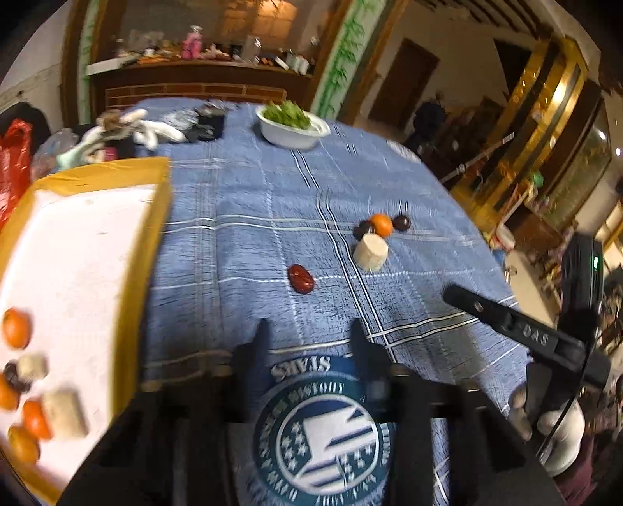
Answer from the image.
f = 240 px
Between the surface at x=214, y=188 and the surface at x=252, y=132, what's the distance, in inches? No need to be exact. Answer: Around 8 inches, point to point.
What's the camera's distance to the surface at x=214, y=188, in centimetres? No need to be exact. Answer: Approximately 28 centimetres.
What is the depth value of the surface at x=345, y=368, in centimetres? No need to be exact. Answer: Somewhere near 19 centimetres.
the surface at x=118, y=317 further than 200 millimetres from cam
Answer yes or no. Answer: no
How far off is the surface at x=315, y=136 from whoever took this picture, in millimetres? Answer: Close to 393 millimetres.
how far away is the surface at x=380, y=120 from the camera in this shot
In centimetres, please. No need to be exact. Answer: It's about 406 centimetres away.
